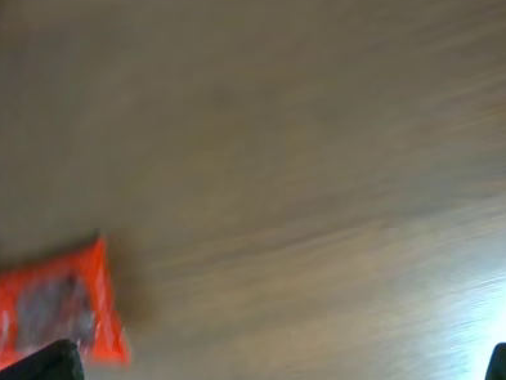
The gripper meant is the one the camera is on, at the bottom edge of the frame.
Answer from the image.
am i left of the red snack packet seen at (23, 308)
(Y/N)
N.
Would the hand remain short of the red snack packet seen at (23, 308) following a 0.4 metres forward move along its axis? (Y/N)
N.
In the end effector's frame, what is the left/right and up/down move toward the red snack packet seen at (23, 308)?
0.237 metres to the left; 0.167 metres down.
